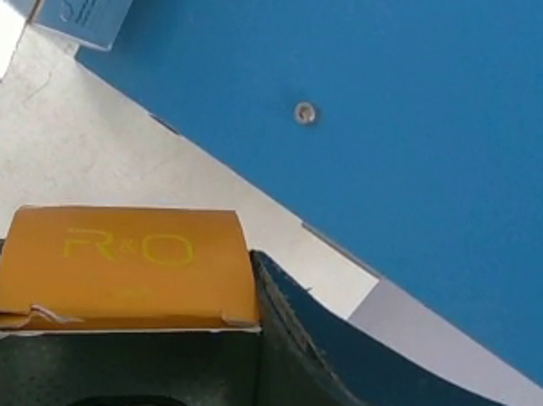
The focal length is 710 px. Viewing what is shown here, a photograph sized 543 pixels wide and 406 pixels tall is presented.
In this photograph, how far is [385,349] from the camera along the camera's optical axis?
3.77 inches

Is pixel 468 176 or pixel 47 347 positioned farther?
pixel 468 176

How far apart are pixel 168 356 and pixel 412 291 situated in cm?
14.7

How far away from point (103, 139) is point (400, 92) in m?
0.20

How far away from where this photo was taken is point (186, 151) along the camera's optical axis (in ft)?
1.49

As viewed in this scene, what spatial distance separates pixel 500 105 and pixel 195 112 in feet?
0.40

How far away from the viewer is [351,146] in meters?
0.26

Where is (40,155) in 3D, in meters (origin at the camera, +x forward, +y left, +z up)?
(0.363, 0.123, 0.025)

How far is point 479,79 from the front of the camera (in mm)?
241

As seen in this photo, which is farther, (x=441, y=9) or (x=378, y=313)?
(x=378, y=313)

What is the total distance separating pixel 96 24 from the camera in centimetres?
29.7

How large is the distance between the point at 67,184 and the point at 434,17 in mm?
226

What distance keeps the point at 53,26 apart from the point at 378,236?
15.3 centimetres

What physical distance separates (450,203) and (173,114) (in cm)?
12.6

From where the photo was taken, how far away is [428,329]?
850 mm

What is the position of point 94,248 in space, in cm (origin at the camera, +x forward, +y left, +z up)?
(12.5, 3.2, -0.8)

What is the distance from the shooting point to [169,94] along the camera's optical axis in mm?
309

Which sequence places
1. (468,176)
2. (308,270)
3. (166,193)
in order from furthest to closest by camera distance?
(308,270) > (166,193) > (468,176)

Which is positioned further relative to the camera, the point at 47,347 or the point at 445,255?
the point at 445,255

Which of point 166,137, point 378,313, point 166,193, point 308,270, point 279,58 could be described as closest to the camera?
point 279,58

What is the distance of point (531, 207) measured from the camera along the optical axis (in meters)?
0.23

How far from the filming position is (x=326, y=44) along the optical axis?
27.0cm

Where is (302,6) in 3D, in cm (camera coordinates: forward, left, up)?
(27.7, -1.2, 7.6)
